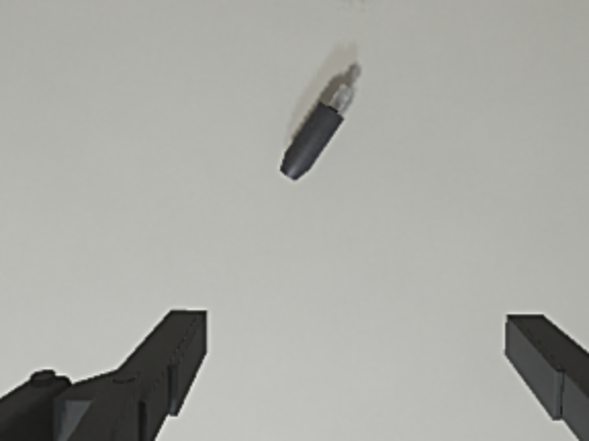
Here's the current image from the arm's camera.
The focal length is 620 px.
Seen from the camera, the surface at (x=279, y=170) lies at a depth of 256 millimeters.
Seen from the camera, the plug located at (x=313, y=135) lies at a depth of 241 millimeters.
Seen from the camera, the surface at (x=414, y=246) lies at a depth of 260 millimeters.
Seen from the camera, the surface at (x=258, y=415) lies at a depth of 276 millimeters.
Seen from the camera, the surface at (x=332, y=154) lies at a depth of 254 millimeters.
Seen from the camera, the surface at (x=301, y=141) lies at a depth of 242 millimeters.
